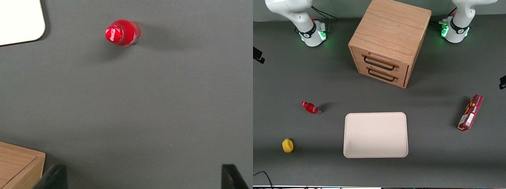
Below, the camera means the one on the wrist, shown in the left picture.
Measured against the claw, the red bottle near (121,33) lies left.
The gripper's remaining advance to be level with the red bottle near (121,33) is 30 cm.
